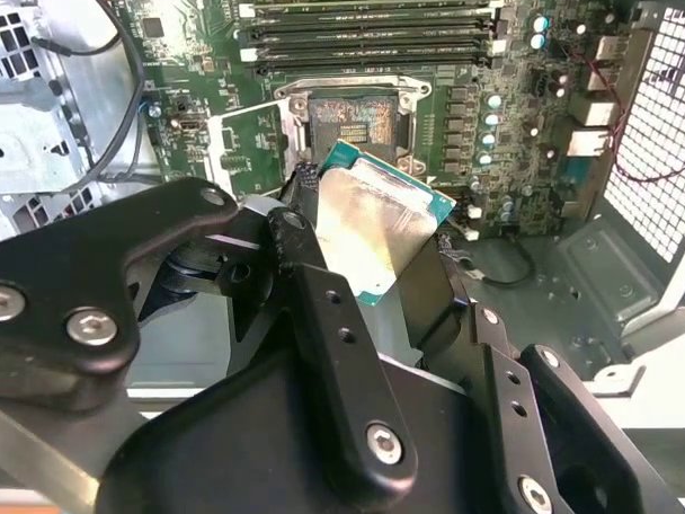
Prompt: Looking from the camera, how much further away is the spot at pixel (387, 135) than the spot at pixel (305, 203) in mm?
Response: about 179 mm

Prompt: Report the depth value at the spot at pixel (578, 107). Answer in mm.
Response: about 280 mm

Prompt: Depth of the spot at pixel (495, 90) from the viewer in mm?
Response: about 290 mm

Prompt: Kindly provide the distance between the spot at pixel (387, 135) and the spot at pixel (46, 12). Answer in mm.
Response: about 232 mm

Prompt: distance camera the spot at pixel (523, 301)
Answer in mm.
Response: about 302 mm

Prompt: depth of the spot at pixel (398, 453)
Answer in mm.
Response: about 62 mm

